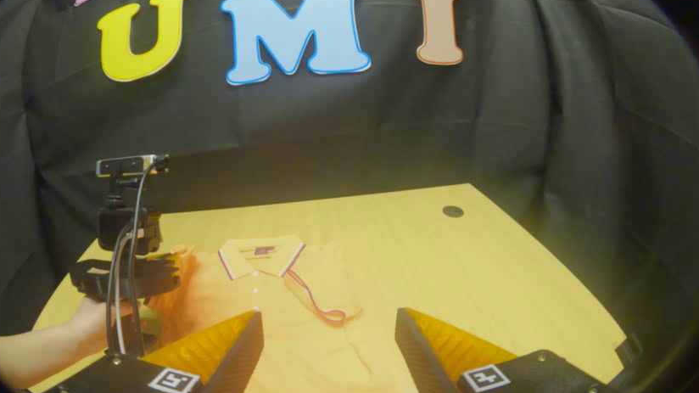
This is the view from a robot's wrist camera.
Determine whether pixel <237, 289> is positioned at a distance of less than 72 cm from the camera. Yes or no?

Yes.

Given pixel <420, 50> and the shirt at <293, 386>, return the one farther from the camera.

Pixel <420, 50>.

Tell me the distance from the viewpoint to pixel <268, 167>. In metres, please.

0.658 m.

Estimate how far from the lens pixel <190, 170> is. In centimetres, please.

62.1 cm.

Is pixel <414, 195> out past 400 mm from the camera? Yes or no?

Yes.

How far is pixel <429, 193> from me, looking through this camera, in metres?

0.715 m.

